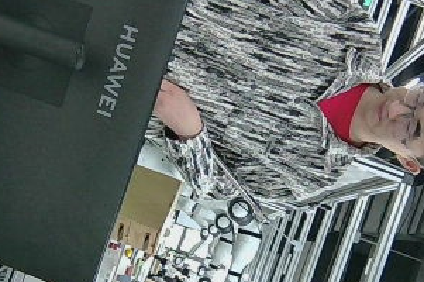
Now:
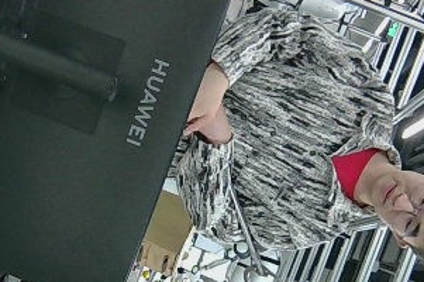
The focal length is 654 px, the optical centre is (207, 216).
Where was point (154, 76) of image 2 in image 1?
[123, 43]
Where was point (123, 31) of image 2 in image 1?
out of view
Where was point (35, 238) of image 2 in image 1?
[6, 217]
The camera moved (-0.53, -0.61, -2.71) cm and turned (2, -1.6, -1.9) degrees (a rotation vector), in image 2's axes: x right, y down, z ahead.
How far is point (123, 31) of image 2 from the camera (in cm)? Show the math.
Same point in image 1: out of view, so can't triangulate
Depth ≈ 78.9 cm
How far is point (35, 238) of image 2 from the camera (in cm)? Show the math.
Same point in image 1: (6, 217)
Lens distortion: small
Corrected for the turn = (6, 217) rotated by (-2, 1.6, 1.9) degrees = (25, 233)
Disparity in x = 25 - 35 = -10 px
Pixels from centre = 25 - 207 = -182 px
Depth = (focal length · move right - pixels from centre · move ahead) / disparity = (654 · (-0.53) - (-182) · (-2.71)) / (-10) = (-346.62 - 493.22) / (-10) = -839.84 / (-10) = 84.0 cm
